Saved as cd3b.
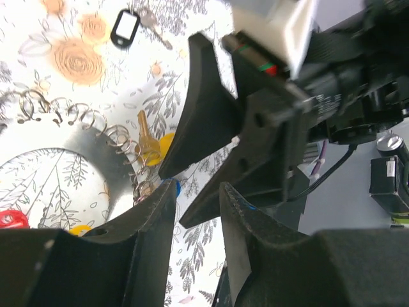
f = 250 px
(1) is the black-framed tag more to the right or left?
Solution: left
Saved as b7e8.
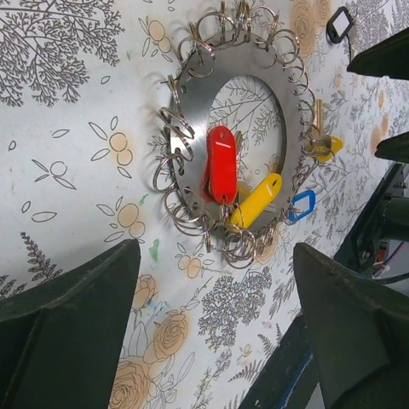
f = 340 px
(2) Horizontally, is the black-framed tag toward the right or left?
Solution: right
